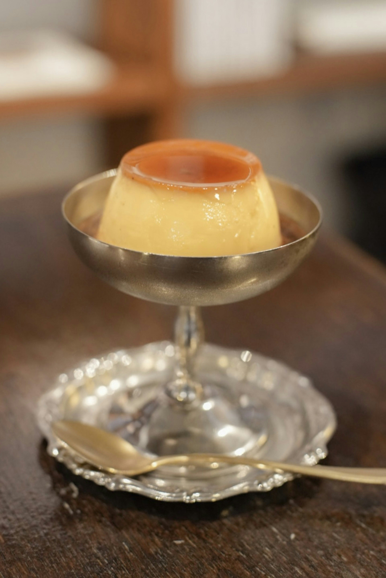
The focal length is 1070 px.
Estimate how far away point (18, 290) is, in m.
0.528
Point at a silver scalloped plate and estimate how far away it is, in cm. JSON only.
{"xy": [220, 365], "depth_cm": 47.1}
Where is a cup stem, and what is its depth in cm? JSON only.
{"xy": [186, 355], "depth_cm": 42.6}
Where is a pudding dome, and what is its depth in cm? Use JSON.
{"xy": [191, 202], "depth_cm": 38.9}
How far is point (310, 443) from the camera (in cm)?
40.7
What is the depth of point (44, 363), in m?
0.465
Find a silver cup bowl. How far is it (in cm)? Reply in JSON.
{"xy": [188, 269], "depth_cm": 37.1}
